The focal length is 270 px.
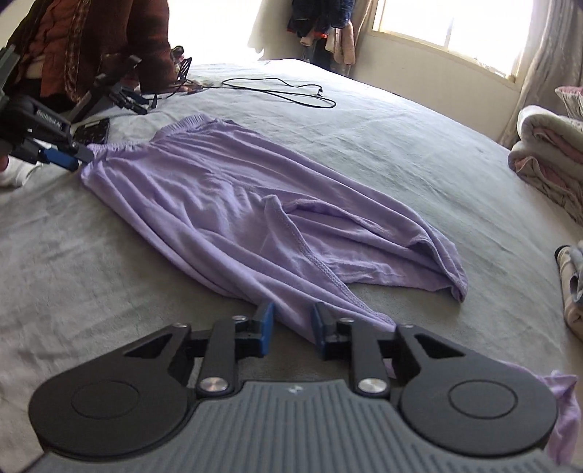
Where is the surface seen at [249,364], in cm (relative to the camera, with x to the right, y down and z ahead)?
(-2.5, 7.0, 14.4)

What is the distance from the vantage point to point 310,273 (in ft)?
0.64

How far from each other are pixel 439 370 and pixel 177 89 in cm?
82.2

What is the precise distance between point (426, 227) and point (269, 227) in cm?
15.3

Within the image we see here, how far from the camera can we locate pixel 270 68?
117.8 cm

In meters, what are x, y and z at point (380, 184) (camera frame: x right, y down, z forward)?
(0.119, -0.078, 0.351)

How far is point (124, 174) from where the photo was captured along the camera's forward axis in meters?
0.26

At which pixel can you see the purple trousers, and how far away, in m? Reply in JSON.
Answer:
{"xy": [226, 203], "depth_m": 0.240}

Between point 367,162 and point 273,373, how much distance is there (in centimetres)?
34.6

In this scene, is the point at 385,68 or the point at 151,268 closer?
the point at 151,268

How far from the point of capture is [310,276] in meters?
0.19

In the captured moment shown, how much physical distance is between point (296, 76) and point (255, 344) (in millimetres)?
1217

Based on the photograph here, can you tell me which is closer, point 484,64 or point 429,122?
point 429,122

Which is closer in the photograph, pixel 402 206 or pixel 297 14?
pixel 402 206

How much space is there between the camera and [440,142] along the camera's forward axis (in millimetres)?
629

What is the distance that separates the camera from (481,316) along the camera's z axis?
0.644ft

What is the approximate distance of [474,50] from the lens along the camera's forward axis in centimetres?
150.2

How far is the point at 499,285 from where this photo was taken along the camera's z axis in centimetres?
23.1
